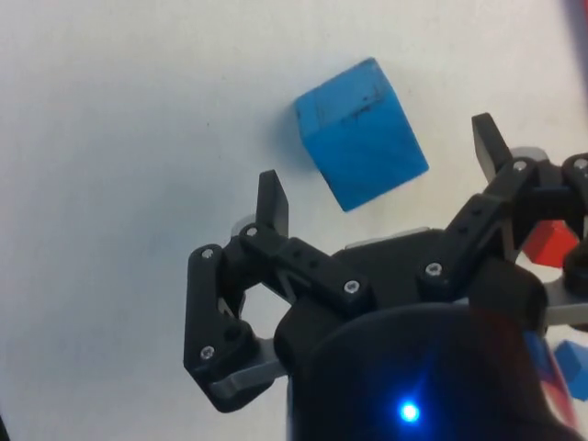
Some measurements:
Give the depth of the spot at pixel [95, 208] relative to the camera.
approximately 0.34 m
depth of the block located at [361, 133]
approximately 0.25 m
depth from camera for the spot at pixel [334, 108]
approximately 0.26 m
Work out how far the spot at pixel [449, 185] is from the spot at pixel [95, 208].
approximately 0.22 m
Which object, the spot at pixel [449, 185] or the spot at pixel [320, 165], has more distance to the camera?
the spot at pixel [449, 185]
How far into the scene is the spot at pixel [315, 142], counting from the camera?
approximately 0.25 m
Checking: how far is the spot at pixel [315, 142] from the block located at [361, 133]?
approximately 0.02 m
